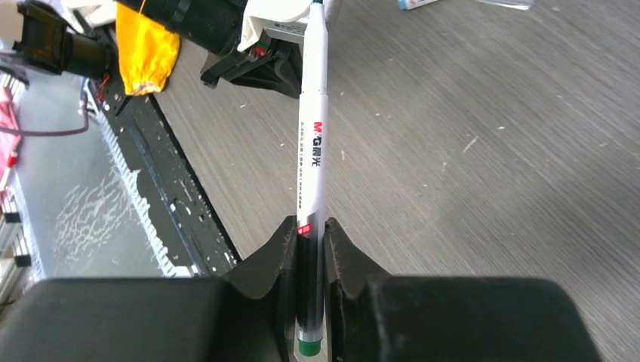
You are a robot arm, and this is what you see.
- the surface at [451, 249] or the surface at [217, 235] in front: the surface at [451, 249]
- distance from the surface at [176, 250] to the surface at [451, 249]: 13.8 in
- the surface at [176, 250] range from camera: 17.5 in
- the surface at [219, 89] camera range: 16.4 in
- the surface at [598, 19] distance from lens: 8.8 in
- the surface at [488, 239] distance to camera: 10.0 in
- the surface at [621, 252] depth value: 8.4 in
